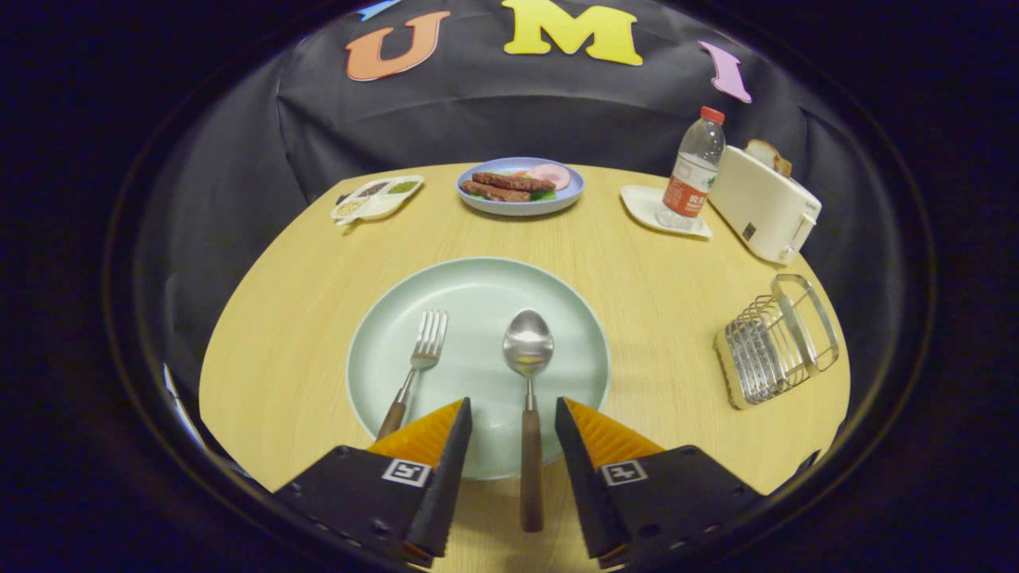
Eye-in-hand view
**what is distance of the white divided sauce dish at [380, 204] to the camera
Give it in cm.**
36.8 centimetres from the camera.

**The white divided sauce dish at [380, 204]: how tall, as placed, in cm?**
It stands 2.1 centimetres high.

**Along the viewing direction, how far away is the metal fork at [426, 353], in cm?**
Roughly 19.5 centimetres.

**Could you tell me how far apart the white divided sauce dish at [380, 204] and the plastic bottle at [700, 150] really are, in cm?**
That's roughly 49.2 centimetres.

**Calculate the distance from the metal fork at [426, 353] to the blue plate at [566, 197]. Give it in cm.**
27.9 centimetres or so.

